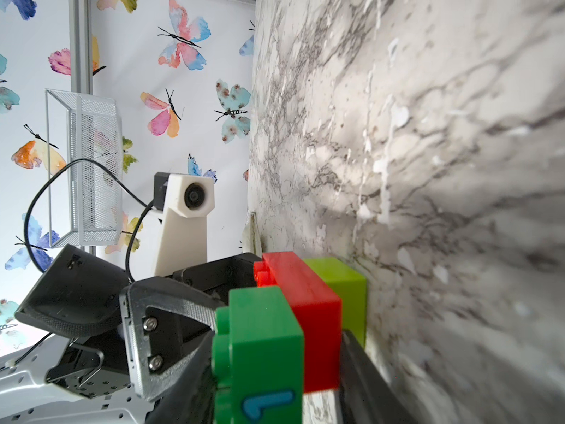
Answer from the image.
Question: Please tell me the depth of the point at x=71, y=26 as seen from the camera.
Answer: 0.499 m.

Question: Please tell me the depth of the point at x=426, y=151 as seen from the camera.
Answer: 0.077 m.

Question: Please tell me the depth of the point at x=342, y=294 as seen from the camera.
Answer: 0.100 m.

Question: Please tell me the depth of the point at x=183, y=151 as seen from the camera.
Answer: 0.628 m.

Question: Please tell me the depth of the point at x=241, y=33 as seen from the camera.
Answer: 0.611 m.

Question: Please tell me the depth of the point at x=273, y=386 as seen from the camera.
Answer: 0.062 m.

